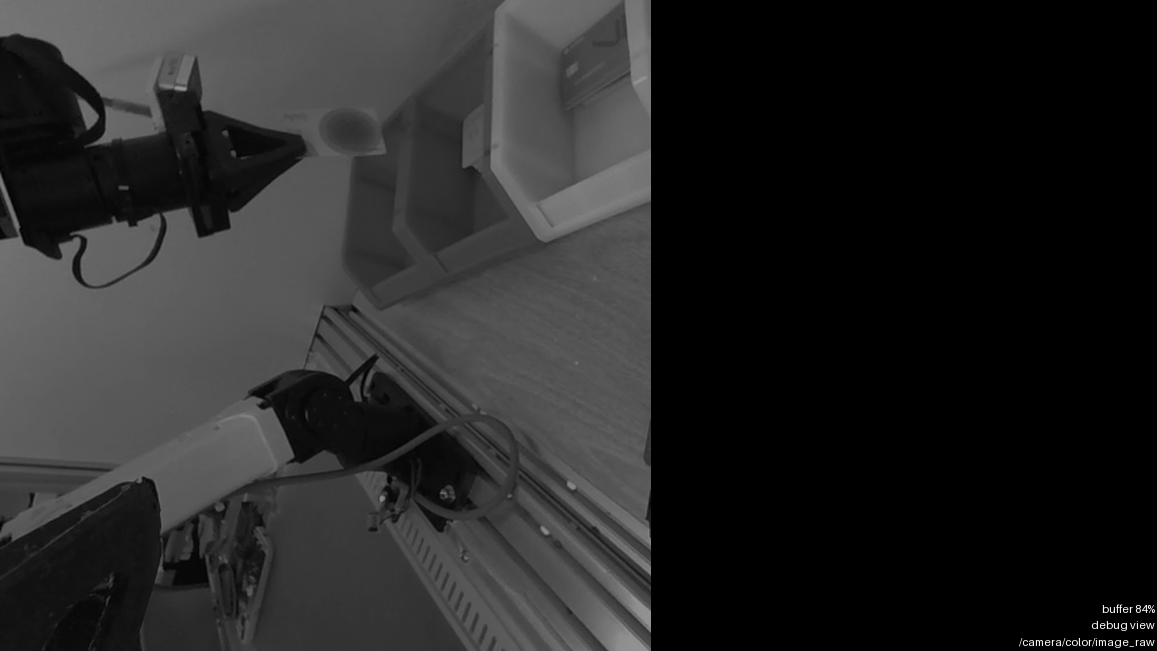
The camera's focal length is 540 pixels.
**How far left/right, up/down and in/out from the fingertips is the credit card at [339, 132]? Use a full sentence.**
Measured from the fingertips in the gripper frame, the credit card at [339, 132] lies 56 millimeters to the left, 20 millimeters up and 405 millimeters forward.

